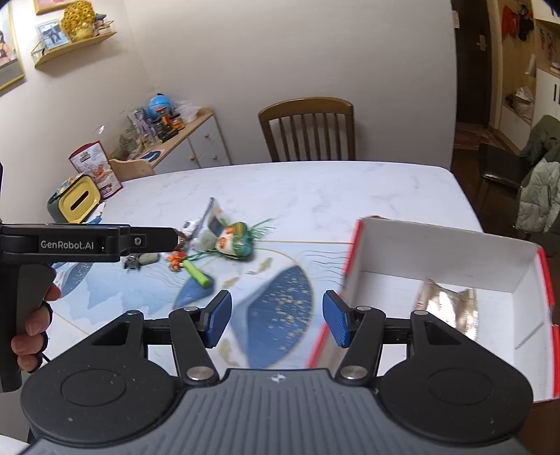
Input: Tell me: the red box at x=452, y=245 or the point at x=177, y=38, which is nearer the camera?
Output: the red box at x=452, y=245
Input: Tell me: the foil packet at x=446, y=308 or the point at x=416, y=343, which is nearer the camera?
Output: the point at x=416, y=343
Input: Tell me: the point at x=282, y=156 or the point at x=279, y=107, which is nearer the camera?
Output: the point at x=279, y=107
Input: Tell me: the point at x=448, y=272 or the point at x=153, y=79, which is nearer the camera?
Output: the point at x=448, y=272
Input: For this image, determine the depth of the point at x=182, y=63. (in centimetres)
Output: 112.3cm
